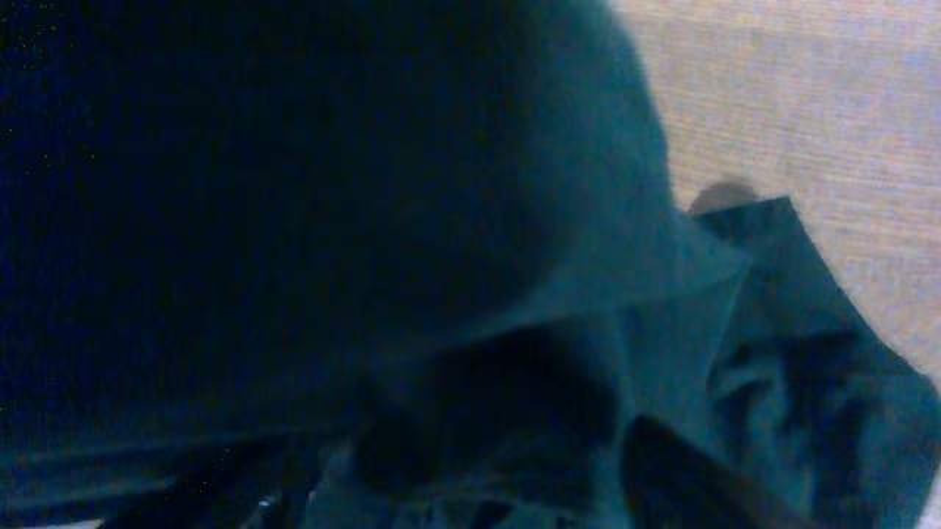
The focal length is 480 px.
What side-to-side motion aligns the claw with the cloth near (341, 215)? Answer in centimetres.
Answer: 5.4 left
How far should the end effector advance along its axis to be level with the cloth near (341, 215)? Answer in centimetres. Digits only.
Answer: 12.2
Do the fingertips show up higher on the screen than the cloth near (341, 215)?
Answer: no
